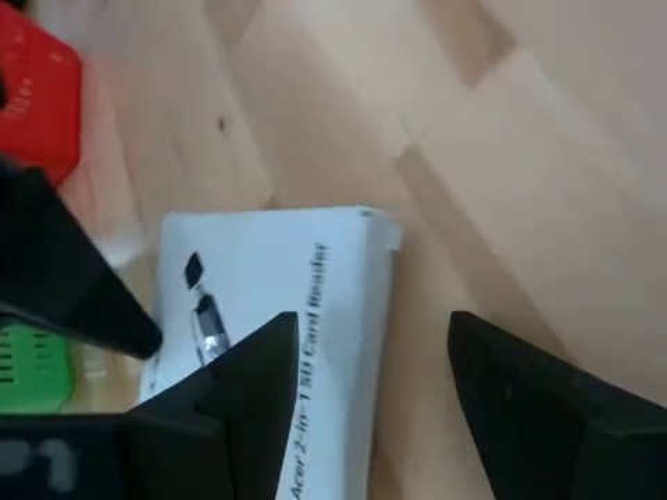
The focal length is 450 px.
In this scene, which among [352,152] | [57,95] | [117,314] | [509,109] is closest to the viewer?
[509,109]

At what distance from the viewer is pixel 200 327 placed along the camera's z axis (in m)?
0.17

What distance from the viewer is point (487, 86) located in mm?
113

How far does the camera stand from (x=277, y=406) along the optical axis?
0.08 meters

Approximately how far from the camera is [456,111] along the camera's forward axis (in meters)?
0.12

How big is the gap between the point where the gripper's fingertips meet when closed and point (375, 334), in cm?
0.9

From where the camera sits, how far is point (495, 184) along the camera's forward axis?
10.9cm

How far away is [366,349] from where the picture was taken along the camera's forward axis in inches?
4.55

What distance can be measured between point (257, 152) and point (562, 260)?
0.384 ft

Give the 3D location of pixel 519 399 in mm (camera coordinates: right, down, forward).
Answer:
(30, 25, 73)

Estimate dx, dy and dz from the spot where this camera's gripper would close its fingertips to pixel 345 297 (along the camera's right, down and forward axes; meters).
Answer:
(-0.008, -0.008, 0.010)

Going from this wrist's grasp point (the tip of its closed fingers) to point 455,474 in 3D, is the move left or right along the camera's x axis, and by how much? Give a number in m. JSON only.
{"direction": "right", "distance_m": 0.018}

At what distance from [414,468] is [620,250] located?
71 millimetres

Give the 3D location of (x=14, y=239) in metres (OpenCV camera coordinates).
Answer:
(-0.111, -0.004, 0.156)

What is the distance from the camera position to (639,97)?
0.09 m

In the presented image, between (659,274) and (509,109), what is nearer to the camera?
(659,274)

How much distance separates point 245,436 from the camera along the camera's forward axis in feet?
0.21

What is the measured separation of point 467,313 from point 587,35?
0.07 m

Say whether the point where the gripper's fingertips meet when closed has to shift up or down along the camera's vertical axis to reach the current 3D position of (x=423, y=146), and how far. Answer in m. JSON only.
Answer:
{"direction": "up", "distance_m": 0.049}

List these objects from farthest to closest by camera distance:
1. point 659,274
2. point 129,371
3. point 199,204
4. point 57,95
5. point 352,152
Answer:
1. point 57,95
2. point 129,371
3. point 199,204
4. point 352,152
5. point 659,274

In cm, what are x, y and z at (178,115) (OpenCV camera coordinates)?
(-7.5, -6.5, 21.9)

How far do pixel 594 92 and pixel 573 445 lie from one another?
0.07 m

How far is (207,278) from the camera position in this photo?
6.64 inches

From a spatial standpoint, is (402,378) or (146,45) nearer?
(402,378)

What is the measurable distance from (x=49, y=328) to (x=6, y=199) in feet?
0.16

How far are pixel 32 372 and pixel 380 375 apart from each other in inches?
7.99

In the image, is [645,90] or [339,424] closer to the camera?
[645,90]
